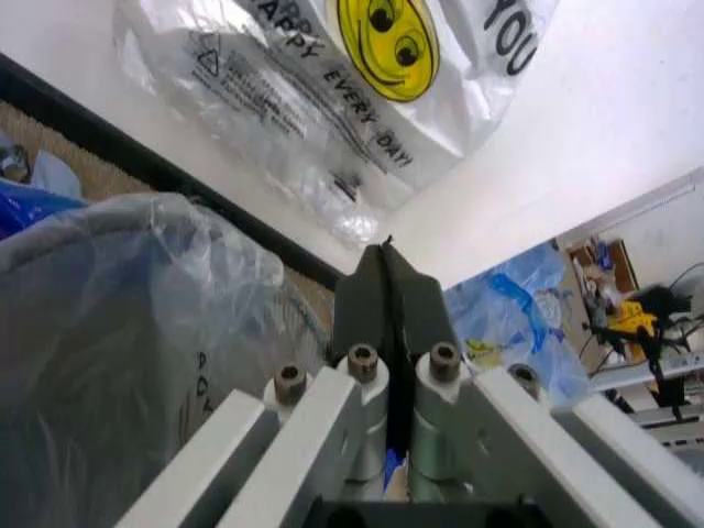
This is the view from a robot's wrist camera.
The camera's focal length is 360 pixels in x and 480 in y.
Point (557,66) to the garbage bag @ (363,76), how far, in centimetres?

24.2 centimetres

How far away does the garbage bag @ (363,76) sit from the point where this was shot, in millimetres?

322 millimetres

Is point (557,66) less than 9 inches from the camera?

nope

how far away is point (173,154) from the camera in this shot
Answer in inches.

18.8 inches

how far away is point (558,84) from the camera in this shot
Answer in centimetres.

42.2 centimetres

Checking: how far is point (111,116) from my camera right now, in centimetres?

43.1 centimetres

